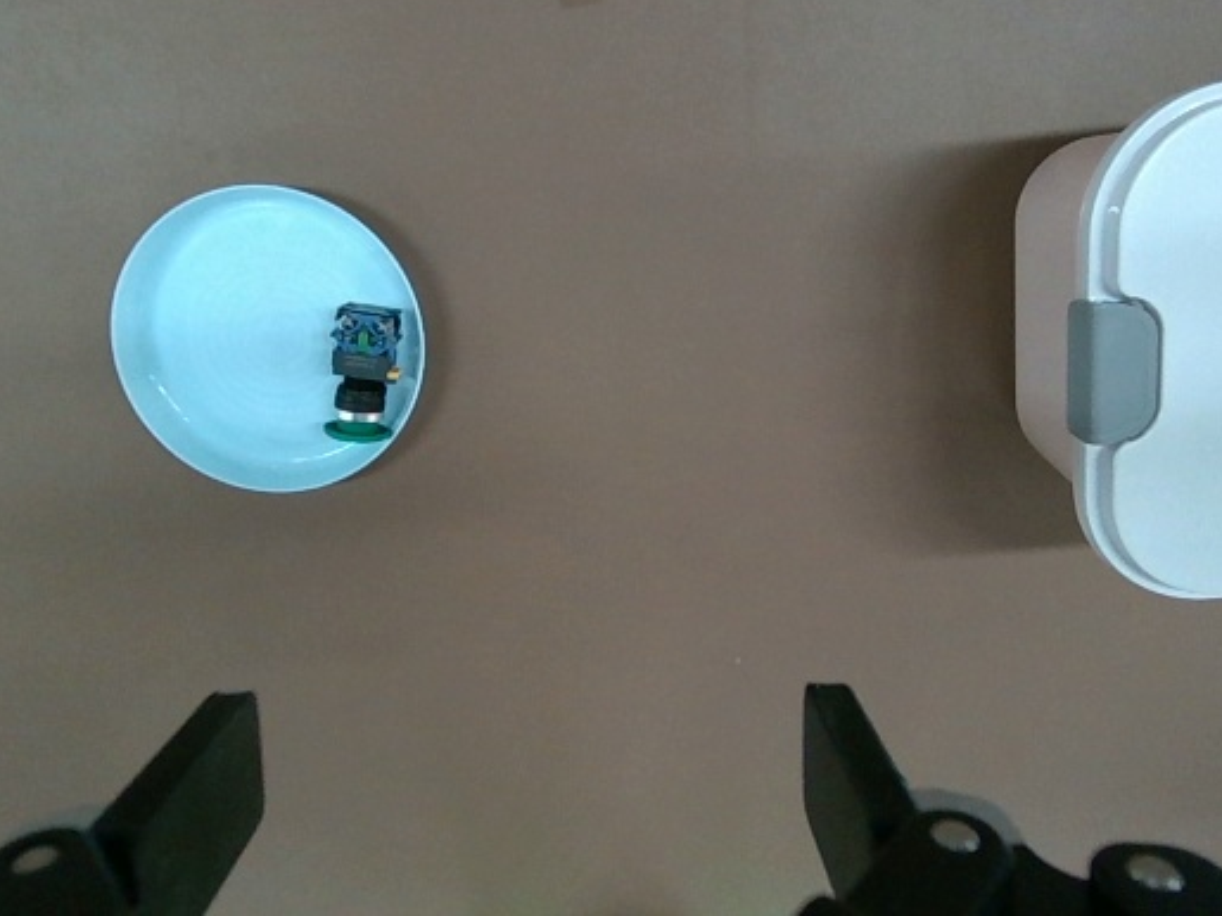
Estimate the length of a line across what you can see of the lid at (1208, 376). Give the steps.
Real size ≈ 22.6 cm
Edge pixels: (1208, 88), (1208, 594)
Size in the image = 594 − 88 = 506 px
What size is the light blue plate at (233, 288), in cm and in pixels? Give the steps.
Real size ≈ 18.4 cm
Edge pixels: (112, 338), (423, 338)
Size in the image = 423 − 112 = 311 px
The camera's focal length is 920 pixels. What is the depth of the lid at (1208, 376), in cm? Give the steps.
Distance = focal length × real size / size in the image = 920 × 22.6 / 506 = 41.1 cm
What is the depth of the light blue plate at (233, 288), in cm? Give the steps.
Distance = focal length × real size / size in the image = 920 × 18.4 / 311 = 54.4 cm
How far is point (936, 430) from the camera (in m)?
0.565
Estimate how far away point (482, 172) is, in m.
0.533
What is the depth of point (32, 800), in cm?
62.4
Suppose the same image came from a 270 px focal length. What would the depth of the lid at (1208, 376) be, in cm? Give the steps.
Distance = focal length × real size / size in the image = 270 × 22.6 / 506 = 12.1 cm
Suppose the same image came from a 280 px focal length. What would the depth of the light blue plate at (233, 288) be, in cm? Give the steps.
Distance = focal length × real size / size in the image = 280 × 18.4 / 311 = 16.6 cm
